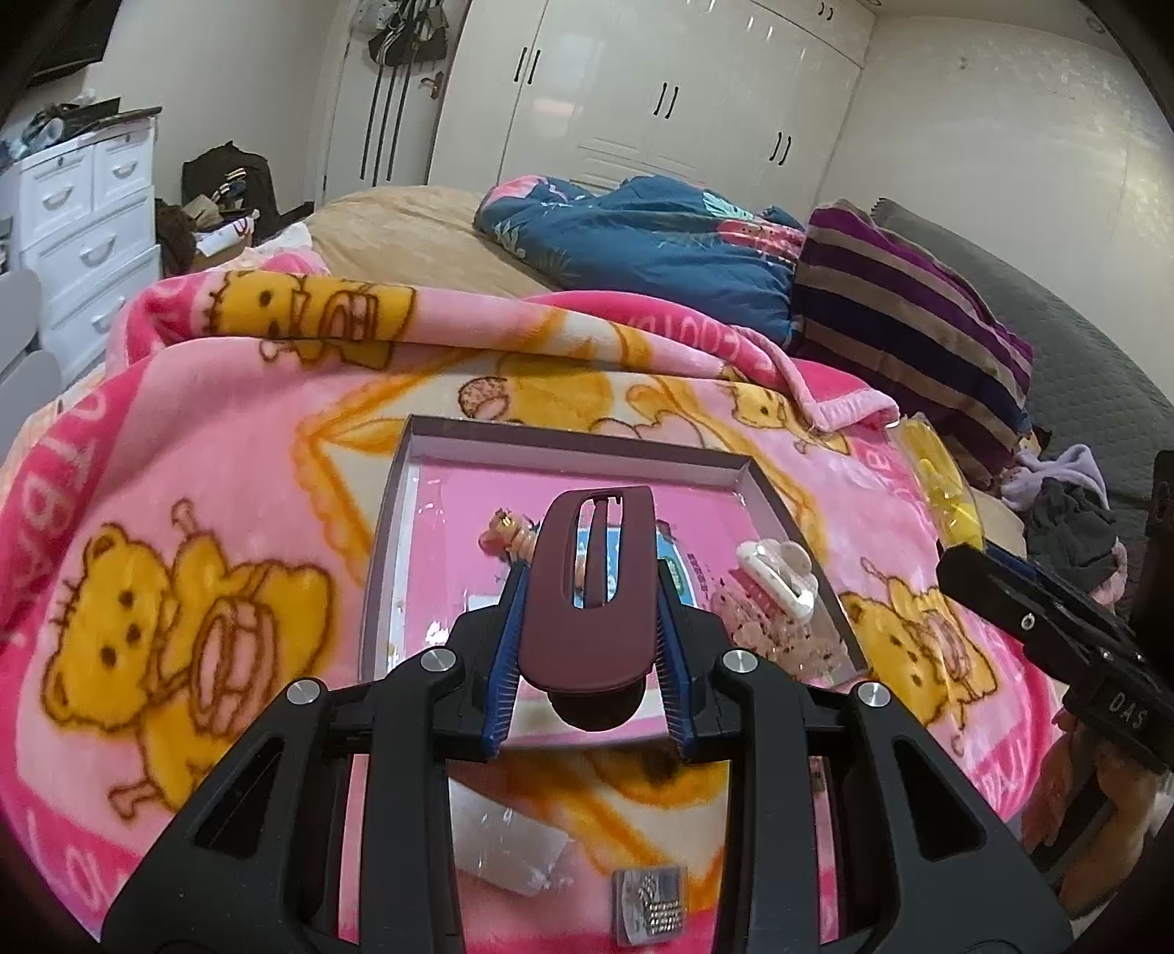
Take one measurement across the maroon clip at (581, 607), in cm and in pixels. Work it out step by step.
True size ≈ 3.1 cm
Edge pixels: (525, 606), (656, 609)
Size in pixels = √((656 − 525)² + (609 − 606)²) = 131 px
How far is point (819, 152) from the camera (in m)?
2.114
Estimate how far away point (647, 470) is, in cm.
38.9
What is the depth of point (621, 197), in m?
0.715
